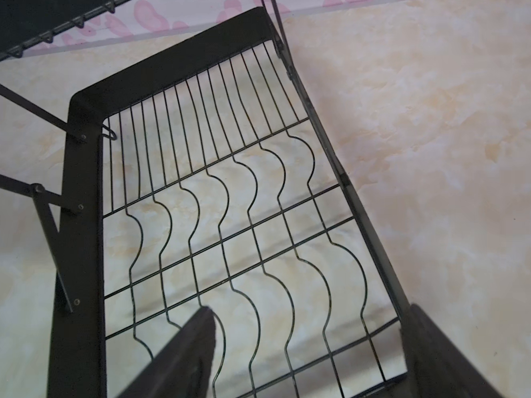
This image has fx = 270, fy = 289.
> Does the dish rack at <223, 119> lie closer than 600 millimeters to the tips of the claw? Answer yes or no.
yes
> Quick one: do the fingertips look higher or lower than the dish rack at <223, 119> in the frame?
lower
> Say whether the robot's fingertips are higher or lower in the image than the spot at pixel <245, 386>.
higher
